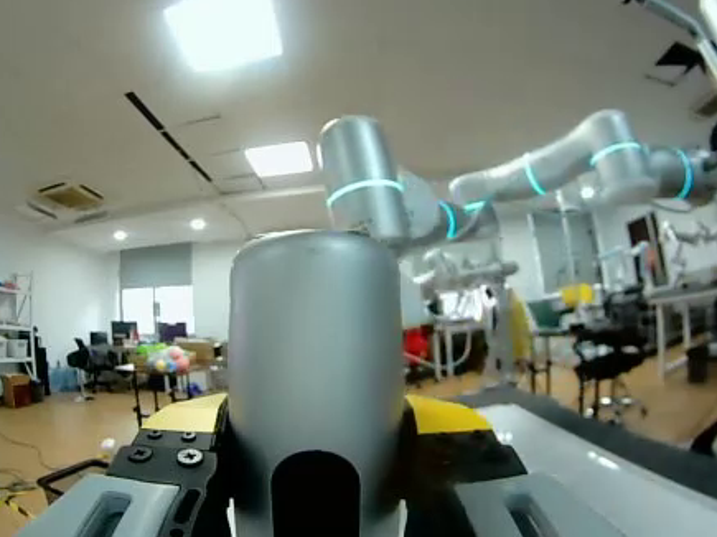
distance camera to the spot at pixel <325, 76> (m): 2.21
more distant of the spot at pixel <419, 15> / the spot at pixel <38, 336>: spot at pixel <38, 336>
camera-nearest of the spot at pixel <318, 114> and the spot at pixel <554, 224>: spot at pixel <318, 114>
